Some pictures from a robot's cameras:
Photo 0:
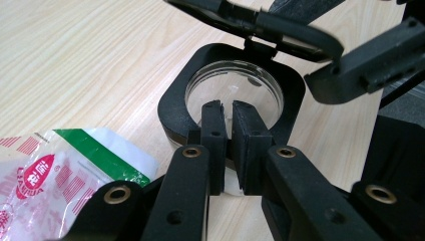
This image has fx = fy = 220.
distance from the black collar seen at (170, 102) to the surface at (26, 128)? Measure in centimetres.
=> About 18.2 cm
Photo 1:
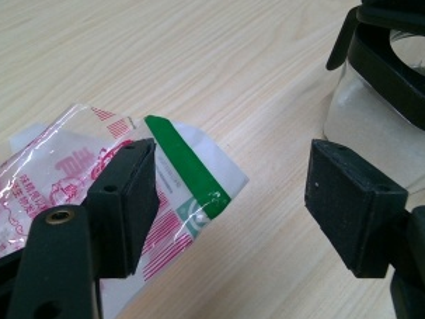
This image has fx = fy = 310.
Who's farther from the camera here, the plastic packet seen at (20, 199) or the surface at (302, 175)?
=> The surface at (302, 175)
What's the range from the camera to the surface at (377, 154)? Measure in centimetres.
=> About 17.2 cm
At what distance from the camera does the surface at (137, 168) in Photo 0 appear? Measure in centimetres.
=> About 12.6 cm
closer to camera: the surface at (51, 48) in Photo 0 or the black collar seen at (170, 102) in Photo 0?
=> The black collar seen at (170, 102) in Photo 0
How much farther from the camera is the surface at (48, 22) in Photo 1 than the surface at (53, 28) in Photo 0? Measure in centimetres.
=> 5.4 cm
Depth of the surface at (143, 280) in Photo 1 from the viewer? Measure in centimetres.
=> About 13.0 cm
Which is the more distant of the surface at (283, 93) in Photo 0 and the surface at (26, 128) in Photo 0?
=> The surface at (26, 128) in Photo 0
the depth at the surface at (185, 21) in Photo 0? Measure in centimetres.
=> About 28.9 cm
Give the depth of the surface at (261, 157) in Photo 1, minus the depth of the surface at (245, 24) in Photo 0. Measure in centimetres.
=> 9.6 cm
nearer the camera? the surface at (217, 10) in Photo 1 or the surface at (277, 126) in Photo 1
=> The surface at (277, 126) in Photo 1
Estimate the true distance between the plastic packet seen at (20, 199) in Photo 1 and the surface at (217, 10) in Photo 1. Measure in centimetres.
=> About 26.2 cm
